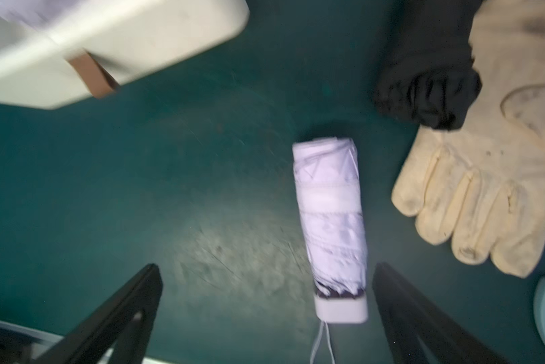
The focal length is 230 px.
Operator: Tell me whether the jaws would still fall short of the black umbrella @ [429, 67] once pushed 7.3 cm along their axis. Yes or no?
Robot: yes
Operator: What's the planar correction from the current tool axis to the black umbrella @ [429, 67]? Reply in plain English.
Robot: About 14.7 cm to the right and 6.2 cm up.
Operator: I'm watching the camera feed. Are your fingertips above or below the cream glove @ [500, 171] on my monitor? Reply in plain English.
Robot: In the image, the fingertips are below the cream glove @ [500, 171].
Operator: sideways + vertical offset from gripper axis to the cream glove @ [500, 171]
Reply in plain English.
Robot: The sideways and vertical offset from the gripper's axis to the cream glove @ [500, 171] is 23.2 cm to the right and 2.8 cm down.
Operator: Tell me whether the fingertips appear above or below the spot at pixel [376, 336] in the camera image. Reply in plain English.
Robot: The fingertips appear above the spot at pixel [376, 336] in the camera image.
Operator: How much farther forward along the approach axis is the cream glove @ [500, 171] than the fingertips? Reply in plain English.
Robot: Around 13.6 cm forward.
